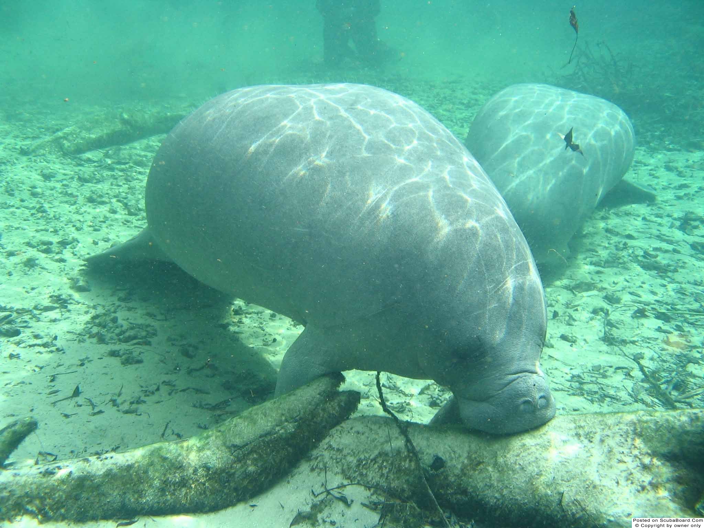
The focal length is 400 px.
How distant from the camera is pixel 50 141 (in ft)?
33.4

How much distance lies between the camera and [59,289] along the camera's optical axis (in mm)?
4797

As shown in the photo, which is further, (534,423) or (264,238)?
(264,238)

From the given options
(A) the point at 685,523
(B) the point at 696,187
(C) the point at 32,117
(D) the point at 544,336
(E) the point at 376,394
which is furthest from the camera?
(C) the point at 32,117

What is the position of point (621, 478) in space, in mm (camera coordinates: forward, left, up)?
(2232, -1491, -1185)

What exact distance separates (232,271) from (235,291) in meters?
0.30

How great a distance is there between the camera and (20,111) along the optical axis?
1505cm

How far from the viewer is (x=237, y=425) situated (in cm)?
264

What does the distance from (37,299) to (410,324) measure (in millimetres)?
4322

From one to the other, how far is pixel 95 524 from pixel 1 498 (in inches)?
20.9

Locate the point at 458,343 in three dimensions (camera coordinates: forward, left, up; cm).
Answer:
(264, -69, -52)

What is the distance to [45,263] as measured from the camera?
17.3 feet

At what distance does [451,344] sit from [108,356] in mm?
3292

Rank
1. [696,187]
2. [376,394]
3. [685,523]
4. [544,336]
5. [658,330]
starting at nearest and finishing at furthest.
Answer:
[685,523] → [544,336] → [376,394] → [658,330] → [696,187]

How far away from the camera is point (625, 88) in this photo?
50.1 feet

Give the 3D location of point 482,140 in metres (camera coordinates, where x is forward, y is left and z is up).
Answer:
(6.43, -2.07, 1.97)

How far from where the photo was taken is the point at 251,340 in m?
4.64

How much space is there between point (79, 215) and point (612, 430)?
307 inches

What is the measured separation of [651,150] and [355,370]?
39.7 feet

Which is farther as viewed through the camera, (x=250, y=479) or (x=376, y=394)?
(x=376, y=394)

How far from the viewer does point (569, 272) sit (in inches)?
242

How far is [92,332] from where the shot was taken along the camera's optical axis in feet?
13.7

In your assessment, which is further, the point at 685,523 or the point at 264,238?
the point at 264,238
